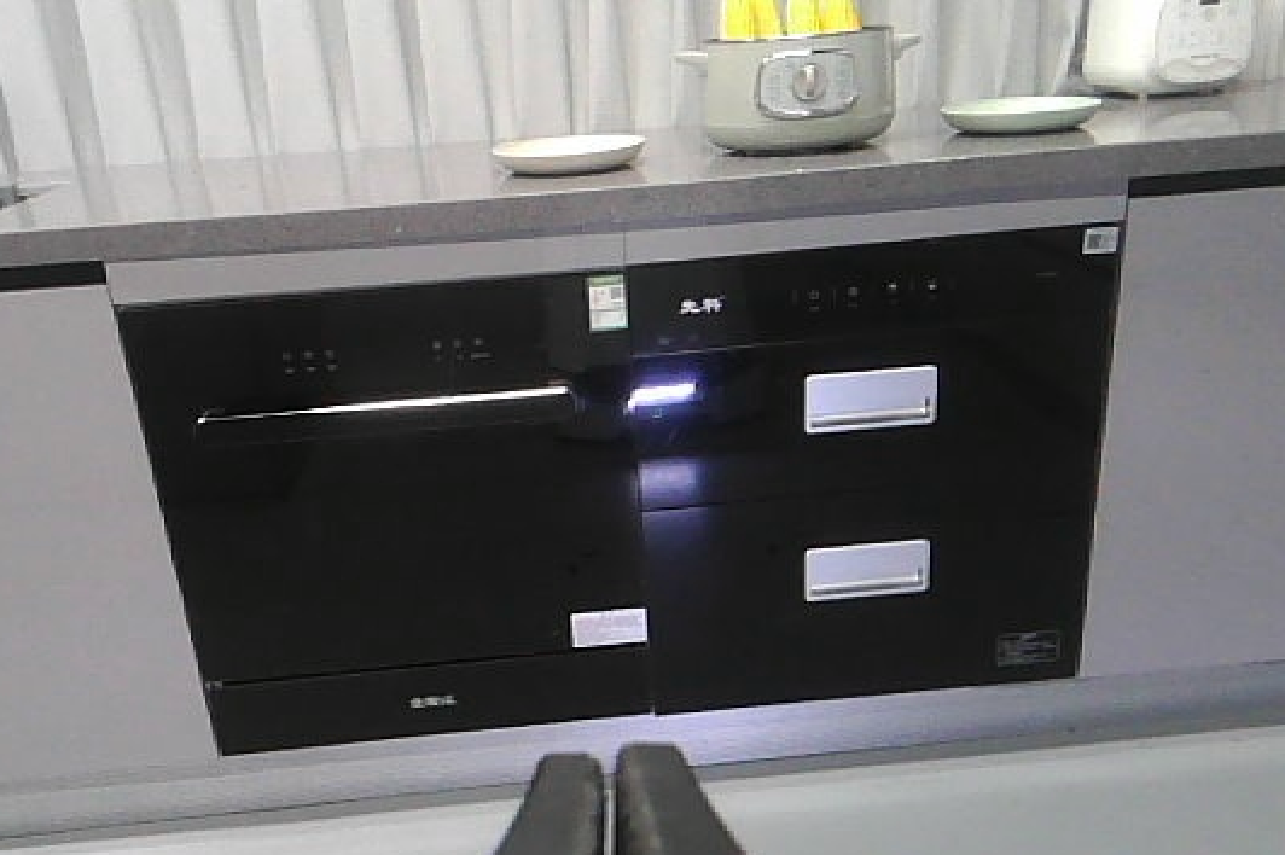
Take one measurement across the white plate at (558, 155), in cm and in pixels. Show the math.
Actual size ≈ 17.1 cm
Edges: (499, 160), (639, 150)
Size in pixels = sqrt((639 - 499)^2 + (160 - 150)^2) = 140 px
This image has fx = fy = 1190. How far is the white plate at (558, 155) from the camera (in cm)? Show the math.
Depth = focal length * actual size / size in pixels = 1190 * 17.1 / 140 = 145.3 cm
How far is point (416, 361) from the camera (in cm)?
141.0
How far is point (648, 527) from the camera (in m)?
1.52
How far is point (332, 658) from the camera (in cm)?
155.5
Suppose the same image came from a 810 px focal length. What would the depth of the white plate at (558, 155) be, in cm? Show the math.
Depth = focal length * actual size / size in pixels = 810 * 17.1 / 140 = 98.9 cm
